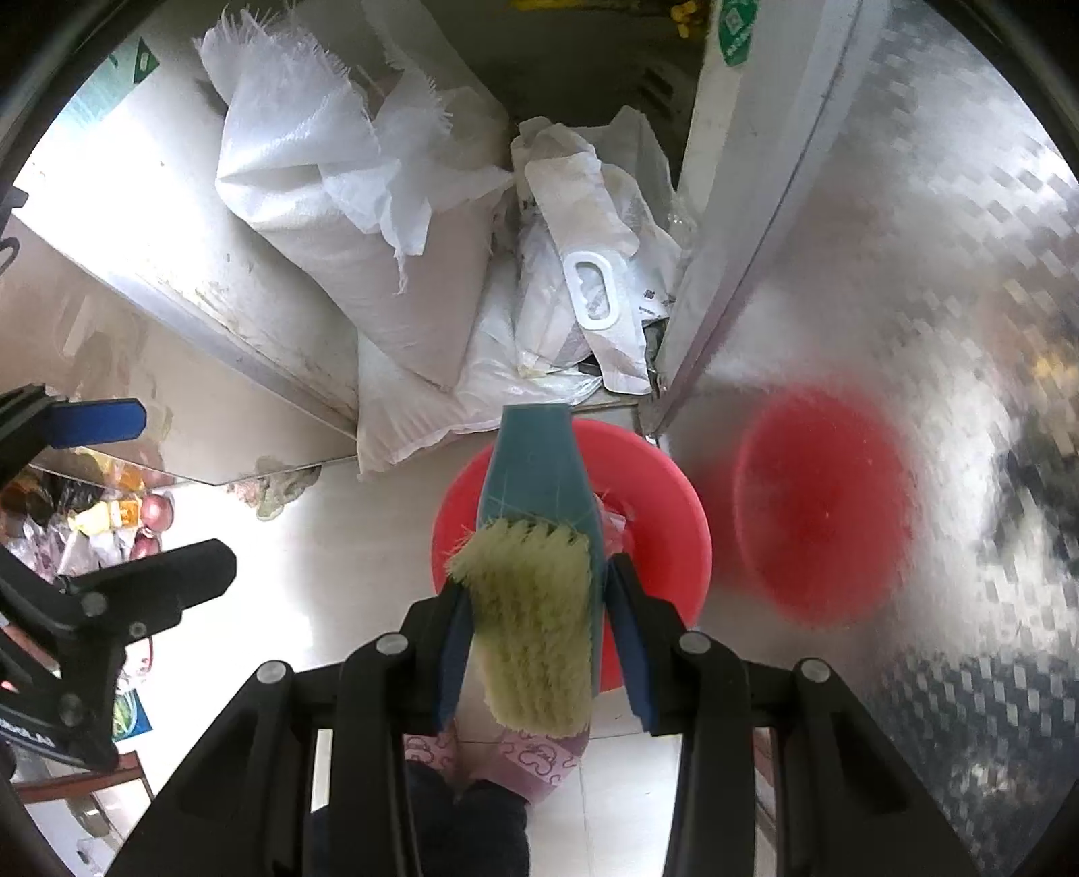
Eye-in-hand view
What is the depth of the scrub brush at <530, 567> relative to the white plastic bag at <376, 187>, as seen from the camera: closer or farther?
closer
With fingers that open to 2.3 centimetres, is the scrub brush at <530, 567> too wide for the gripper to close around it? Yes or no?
Yes
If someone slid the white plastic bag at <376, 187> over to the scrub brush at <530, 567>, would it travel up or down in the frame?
down
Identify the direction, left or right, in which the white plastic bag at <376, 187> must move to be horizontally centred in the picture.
right
